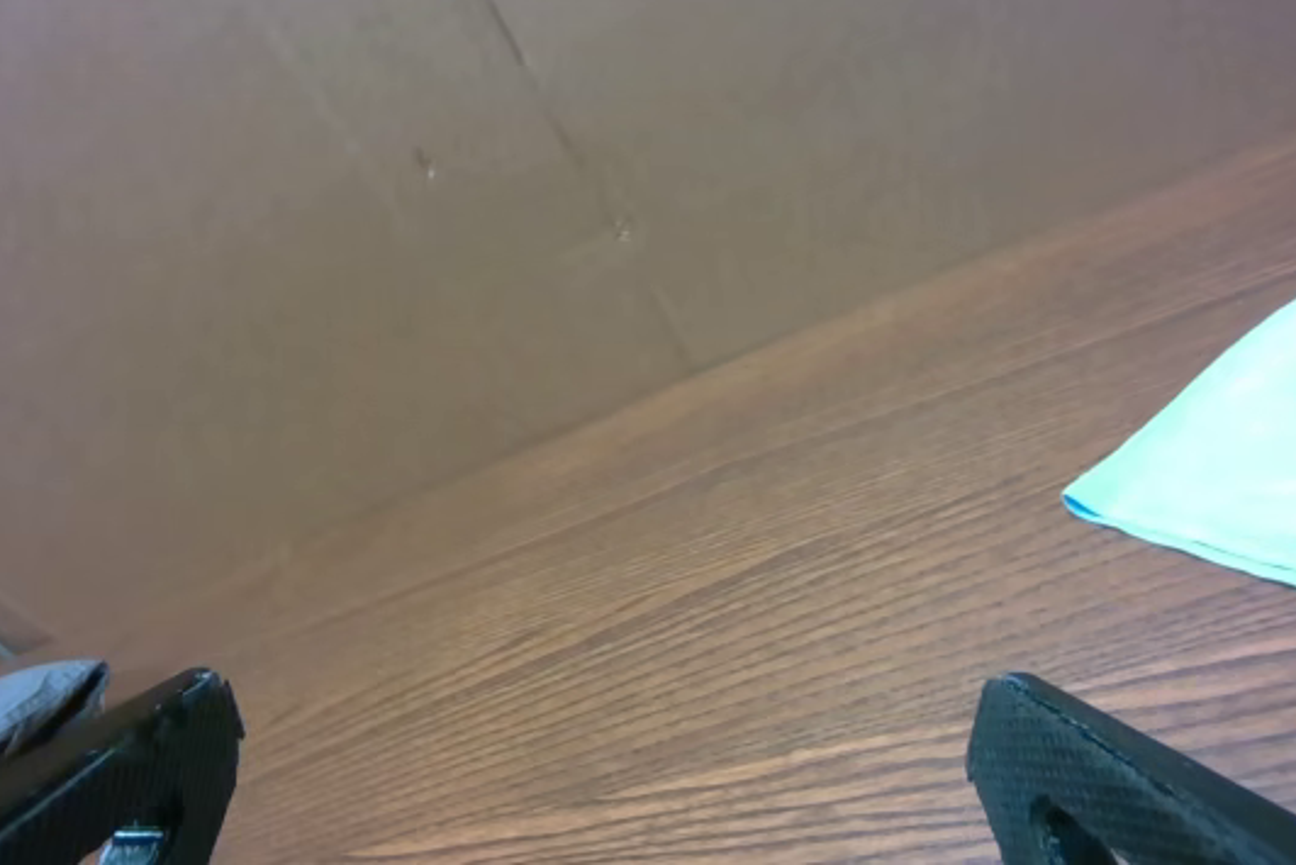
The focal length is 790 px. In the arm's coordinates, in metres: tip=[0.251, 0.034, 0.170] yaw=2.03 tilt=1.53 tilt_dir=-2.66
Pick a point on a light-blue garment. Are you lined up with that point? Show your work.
Light-blue garment: pixel (1248, 483)
Going straight down, the gripper lands: below the picture
Offset right in the picture ≈ 0.177 m
Offset up in the picture ≈ 0.186 m
Picture right, in the arm's axes = (cos(yaw), sin(yaw)) = (cos(2.03), sin(2.03)) = (-0.443, 0.896)
Picture up, in the arm's axes = (-sin(yaw), cos(yaw)) = (-0.896, -0.443)
Move = offset right · picture right + offset up · picture up = 0.177 · (-0.443, 0.896) + 0.186 · (-0.896, -0.443) = (-0.245, 0.076) m
Target = tip + move = (0.251, 0.034) + (-0.245, 0.076) = (0.006, 0.110) m
Length of the move = √((-0.245)² + 0.076²) = 0.257 m
Lined up (within 0.02 m)? 0.257 ≥ 0.02, so no
